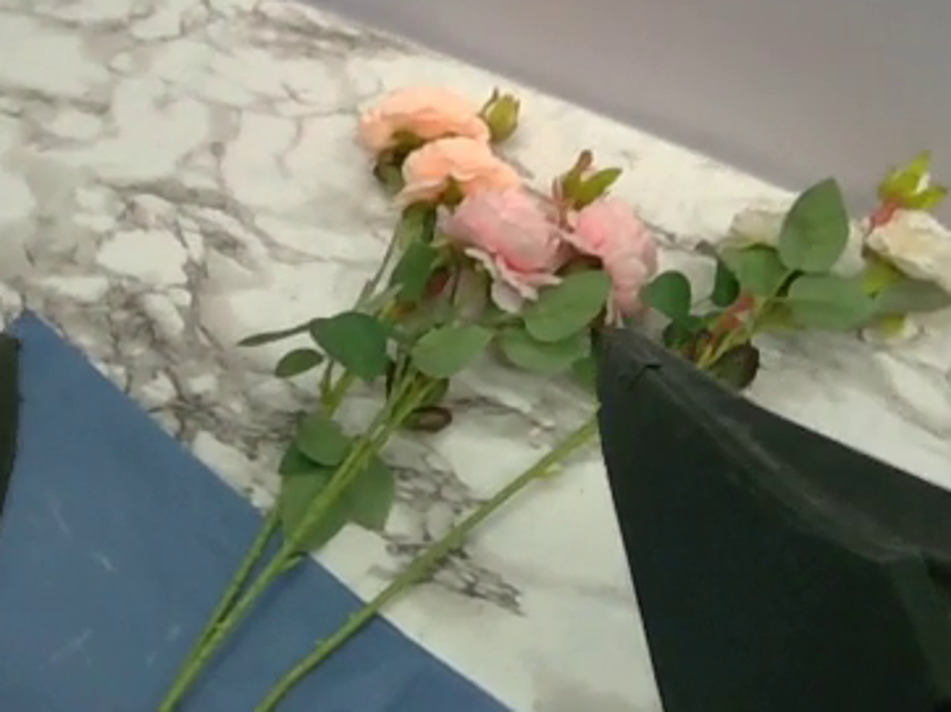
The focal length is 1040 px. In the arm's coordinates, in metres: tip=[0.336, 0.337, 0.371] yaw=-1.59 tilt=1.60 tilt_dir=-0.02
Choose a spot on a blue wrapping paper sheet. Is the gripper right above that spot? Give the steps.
Blue wrapping paper sheet: at (119, 547)
Spot straight below the gripper: below the picture
Offset right in the picture ≈ -0.110 m
Offset up in the picture ≈ 0.128 m
Picture right, in the arm's axes = (cos(yaw), sin(yaw)) = (cos(-1.59), sin(-1.59)) = (-0.019, -1.000)
Picture up, in the arm's axes = (-sin(yaw), cos(yaw)) = (1.000, -0.019)
Move = offset right × picture right + offset up × picture up = -0.110 × (-0.019, -1.000) + 0.128 × (1.000, -0.019) = (0.130, 0.108) m
Goal = tip + move = (0.336, 0.337) + (0.130, 0.108) = (0.466, 0.445) m
Distance to move = √(0.130² + 0.108²) = 0.169 m
Lined up (within 0.02 m)? 0.169 ≥ 0.02, so no
